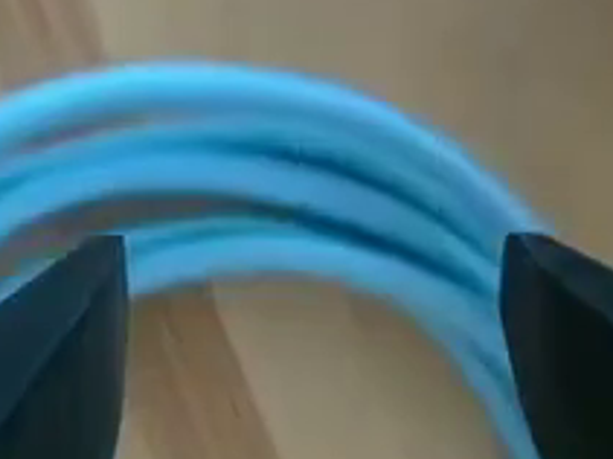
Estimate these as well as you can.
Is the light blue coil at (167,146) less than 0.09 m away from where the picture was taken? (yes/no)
no
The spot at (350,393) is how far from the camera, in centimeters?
roughly 15.4 cm
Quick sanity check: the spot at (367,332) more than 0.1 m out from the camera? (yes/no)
yes
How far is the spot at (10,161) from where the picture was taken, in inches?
roughly 5.7 in
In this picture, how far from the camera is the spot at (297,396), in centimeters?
roughly 15.4 cm
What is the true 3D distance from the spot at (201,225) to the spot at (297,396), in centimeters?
roughly 3.1 cm
